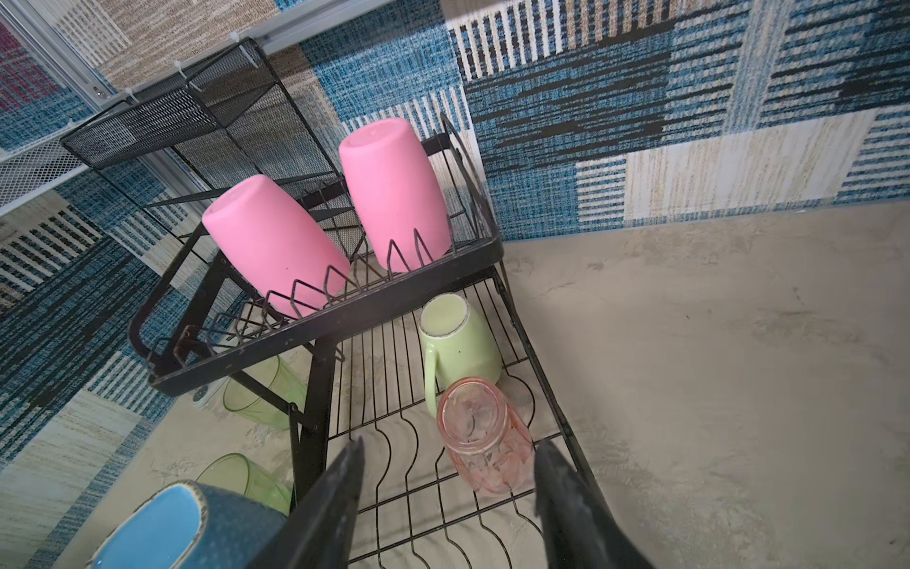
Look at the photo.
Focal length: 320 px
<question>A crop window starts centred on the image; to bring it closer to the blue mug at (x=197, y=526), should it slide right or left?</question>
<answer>left</answer>
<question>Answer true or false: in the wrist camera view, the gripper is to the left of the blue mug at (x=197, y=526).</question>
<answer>false</answer>
